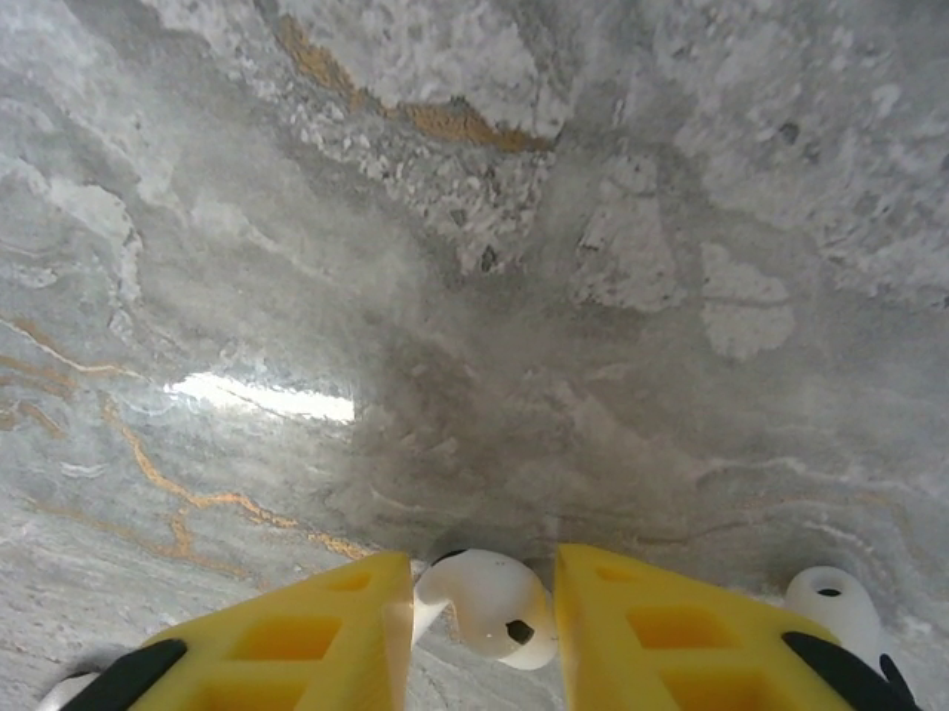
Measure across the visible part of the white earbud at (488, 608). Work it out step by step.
Physical size ≈ 1.6 cm
Edge pixels: (478, 653), (501, 555)
Size in the image = √((501 - 478)² + (653 - 555)²) = 101 px
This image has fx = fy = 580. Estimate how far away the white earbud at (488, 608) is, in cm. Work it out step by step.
Distance = focal length × physical size / size in the image = 580 × 1.6 / 101 = 9.2 cm
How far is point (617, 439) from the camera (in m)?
0.087
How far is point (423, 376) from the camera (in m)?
0.086
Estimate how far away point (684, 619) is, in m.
0.072
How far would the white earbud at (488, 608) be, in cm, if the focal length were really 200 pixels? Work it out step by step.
Distance = focal length × physical size / size in the image = 200 × 1.6 / 101 = 3.2 cm
